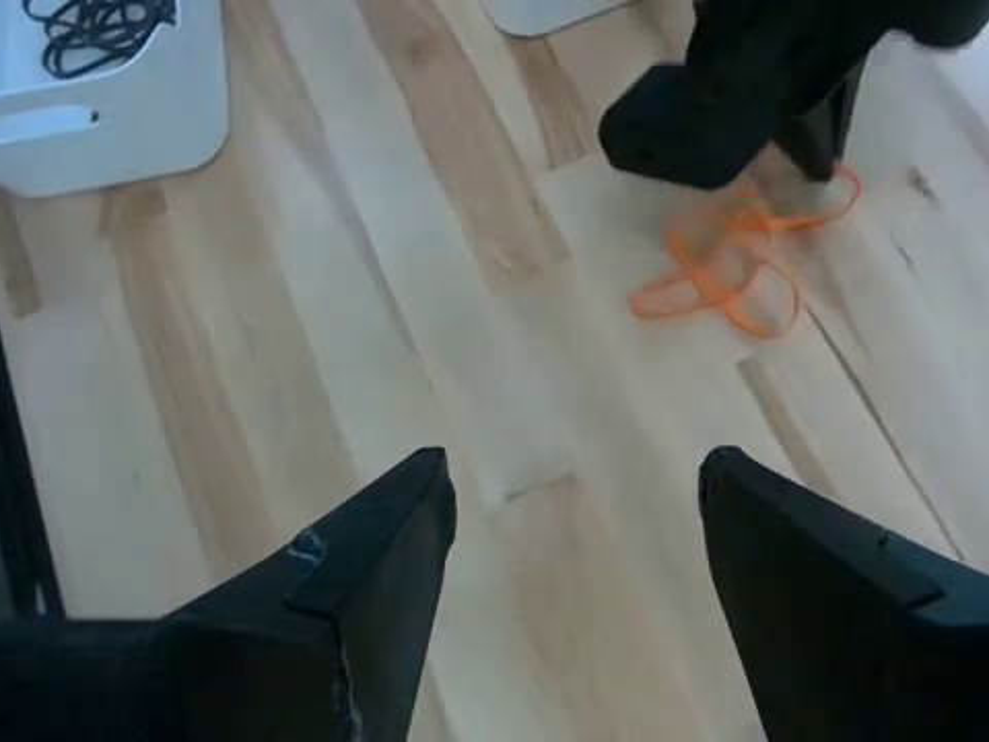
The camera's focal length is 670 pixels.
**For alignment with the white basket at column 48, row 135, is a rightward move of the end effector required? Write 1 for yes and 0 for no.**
0

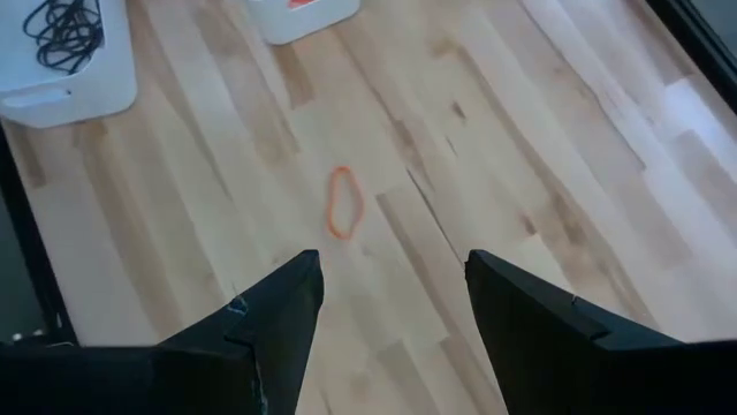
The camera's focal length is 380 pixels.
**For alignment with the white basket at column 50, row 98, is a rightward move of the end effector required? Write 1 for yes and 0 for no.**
0

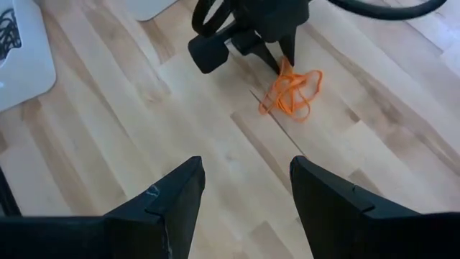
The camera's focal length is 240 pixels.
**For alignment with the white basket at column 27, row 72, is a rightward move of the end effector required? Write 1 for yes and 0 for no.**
0

